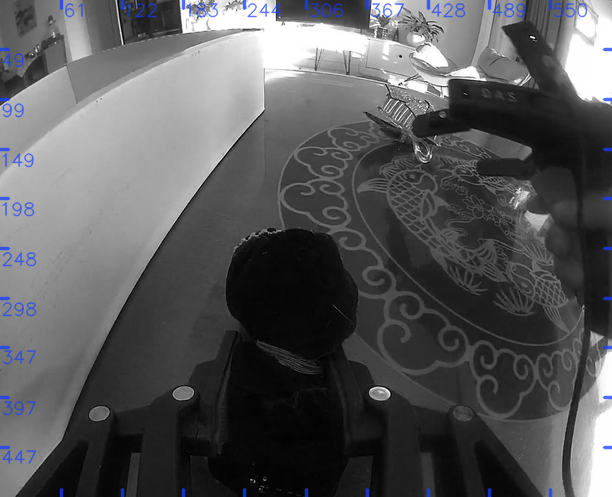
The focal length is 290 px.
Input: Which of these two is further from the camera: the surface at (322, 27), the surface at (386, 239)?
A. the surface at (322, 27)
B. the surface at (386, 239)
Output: A.
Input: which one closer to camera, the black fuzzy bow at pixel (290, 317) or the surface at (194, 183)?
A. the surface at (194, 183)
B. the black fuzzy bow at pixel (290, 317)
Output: B.
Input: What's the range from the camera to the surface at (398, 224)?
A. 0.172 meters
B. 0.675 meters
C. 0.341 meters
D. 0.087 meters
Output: A.
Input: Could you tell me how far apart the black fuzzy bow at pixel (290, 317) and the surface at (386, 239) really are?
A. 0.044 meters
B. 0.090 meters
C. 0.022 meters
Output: B.
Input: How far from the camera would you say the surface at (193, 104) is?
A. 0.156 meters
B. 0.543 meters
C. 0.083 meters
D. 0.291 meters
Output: A.
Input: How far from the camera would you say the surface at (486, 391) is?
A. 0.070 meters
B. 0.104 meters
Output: B.
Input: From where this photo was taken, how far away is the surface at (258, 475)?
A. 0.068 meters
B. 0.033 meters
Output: A.
